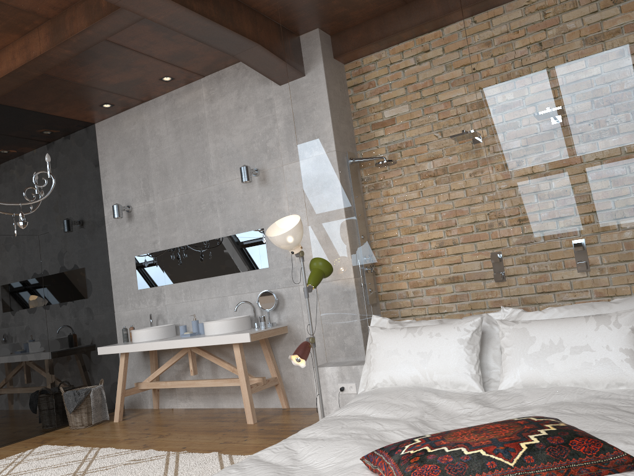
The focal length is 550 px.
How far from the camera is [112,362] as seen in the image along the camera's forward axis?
6.25 meters

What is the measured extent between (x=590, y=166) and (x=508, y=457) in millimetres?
2191

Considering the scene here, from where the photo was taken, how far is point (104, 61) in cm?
502

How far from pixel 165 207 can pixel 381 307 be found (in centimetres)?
304

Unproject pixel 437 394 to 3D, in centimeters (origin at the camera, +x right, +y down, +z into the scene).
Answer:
(62, 81, 285)

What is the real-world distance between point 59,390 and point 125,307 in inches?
42.9

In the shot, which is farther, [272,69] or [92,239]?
[92,239]

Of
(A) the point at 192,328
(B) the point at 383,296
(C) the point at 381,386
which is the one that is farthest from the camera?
(A) the point at 192,328

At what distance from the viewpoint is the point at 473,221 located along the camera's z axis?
3570 millimetres

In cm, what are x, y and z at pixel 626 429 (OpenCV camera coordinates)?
(111, 69, 197)

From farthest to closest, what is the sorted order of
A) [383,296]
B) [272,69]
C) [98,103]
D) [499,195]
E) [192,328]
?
[98,103] > [192,328] > [272,69] > [383,296] > [499,195]

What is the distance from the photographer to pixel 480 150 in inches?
140

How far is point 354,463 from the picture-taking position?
2021 mm

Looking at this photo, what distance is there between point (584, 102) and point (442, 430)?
6.88 feet

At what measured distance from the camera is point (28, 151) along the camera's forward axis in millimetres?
5800

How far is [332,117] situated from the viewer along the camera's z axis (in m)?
4.13

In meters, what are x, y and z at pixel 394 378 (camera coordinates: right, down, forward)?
(0.44, 0.81, 3.16)

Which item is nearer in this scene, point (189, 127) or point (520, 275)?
point (520, 275)

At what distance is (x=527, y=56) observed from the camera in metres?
3.40

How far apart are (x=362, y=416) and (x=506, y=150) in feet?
6.14

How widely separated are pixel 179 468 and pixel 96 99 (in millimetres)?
4015

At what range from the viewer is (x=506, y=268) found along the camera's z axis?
11.4ft
